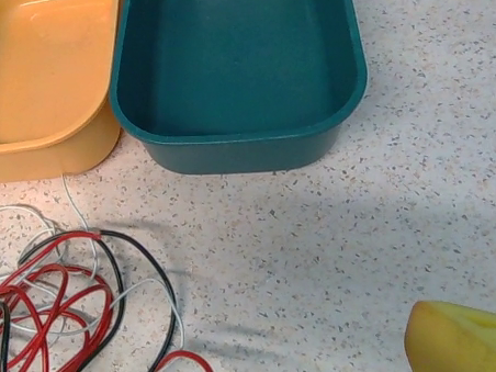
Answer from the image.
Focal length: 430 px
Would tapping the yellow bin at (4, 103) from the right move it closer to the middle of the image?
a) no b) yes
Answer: a)
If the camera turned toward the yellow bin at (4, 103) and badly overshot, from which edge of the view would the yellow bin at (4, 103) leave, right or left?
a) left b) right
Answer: b)
